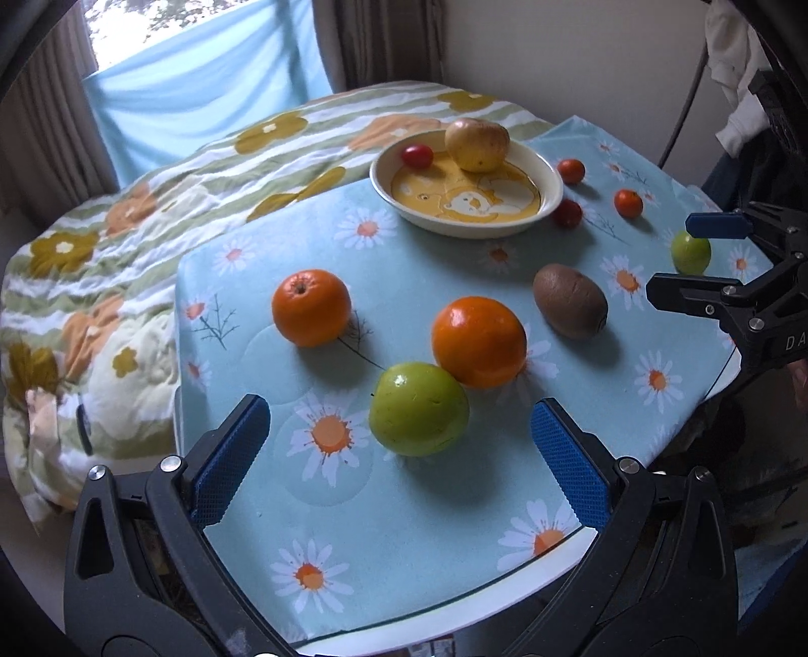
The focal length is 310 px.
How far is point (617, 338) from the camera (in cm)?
20.8
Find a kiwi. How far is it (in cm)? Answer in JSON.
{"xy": [570, 299], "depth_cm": 19.4}
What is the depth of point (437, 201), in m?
0.300
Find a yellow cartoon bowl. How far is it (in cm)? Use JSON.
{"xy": [444, 199], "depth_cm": 30.2}
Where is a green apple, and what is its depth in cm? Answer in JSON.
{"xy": [419, 407], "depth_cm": 14.5}
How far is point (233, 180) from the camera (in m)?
0.726
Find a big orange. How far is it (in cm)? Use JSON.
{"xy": [478, 338], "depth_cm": 16.5}
